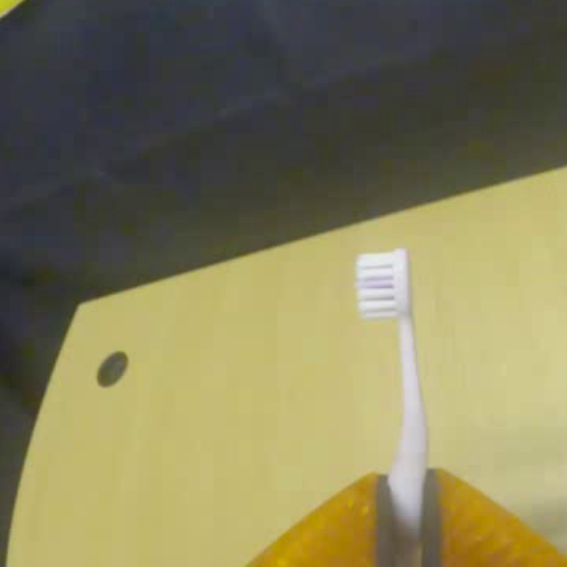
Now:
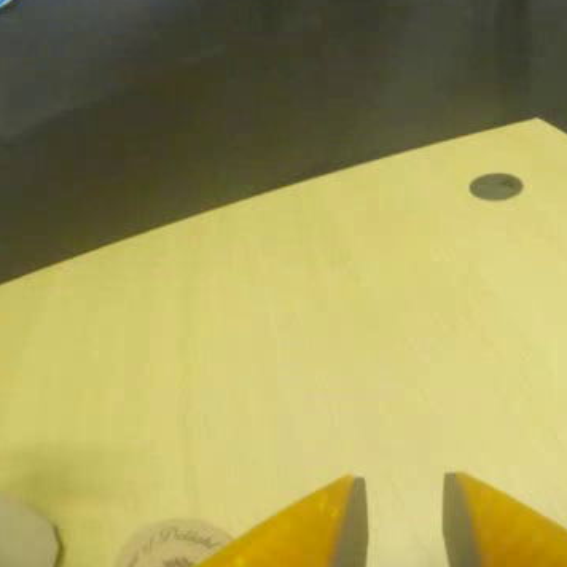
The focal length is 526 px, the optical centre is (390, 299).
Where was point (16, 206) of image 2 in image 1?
[320, 159]
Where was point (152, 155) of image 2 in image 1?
[499, 111]
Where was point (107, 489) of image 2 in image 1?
[543, 521]
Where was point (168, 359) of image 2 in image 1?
out of view
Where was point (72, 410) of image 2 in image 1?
[469, 422]
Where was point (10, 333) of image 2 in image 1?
[334, 309]
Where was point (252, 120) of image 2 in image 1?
out of view
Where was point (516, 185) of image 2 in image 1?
out of view
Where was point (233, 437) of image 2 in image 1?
out of view
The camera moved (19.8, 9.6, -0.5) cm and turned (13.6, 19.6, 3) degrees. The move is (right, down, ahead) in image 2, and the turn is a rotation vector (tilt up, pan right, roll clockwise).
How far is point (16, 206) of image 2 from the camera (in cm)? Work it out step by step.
In image 1: (320, 159)
Lens distortion: too large to triangulate
Estimated depth: about 52.2 cm
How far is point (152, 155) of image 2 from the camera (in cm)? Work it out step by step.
In image 1: (499, 111)
Lens distortion: too large to triangulate
Estimated depth: about 54.0 cm
